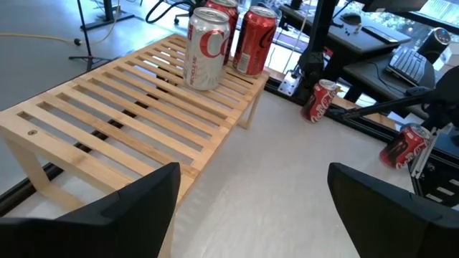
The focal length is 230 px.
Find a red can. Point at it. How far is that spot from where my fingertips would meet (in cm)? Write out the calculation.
Where the fingertips would meet: pixel (253, 171), depth ~ 11.0 cm
Red can: pixel (412, 140), depth ~ 58.0 cm
Forward = object depth - fingertip depth = 58.0 - 11.0 = 47.0 cm
Right of the fingertips ~ 44.6 cm
Down from the fingertips ~ 0.5 cm
Total distance = sqrt(forward**2 + right**2 + down**2) = sqrt(47.0**2 + 44.6**2 + 0.5**2) = 64.8 cm
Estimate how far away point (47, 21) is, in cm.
243.1
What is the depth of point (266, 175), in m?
0.530
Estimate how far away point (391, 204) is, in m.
0.069
